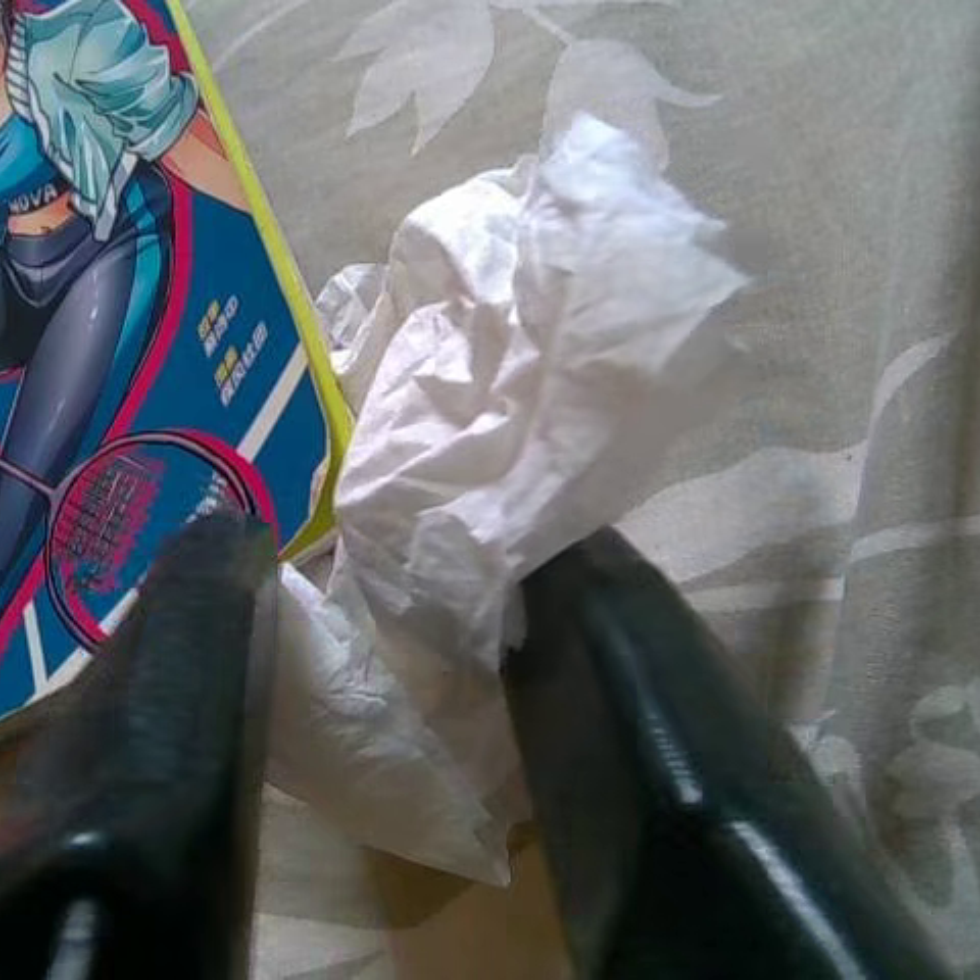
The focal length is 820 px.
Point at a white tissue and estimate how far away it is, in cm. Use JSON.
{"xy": [527, 356], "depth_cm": 8.2}
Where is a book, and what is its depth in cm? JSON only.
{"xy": [23, 341], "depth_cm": 17.1}
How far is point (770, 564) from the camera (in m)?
0.108
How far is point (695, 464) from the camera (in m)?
0.115
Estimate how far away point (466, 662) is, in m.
0.092
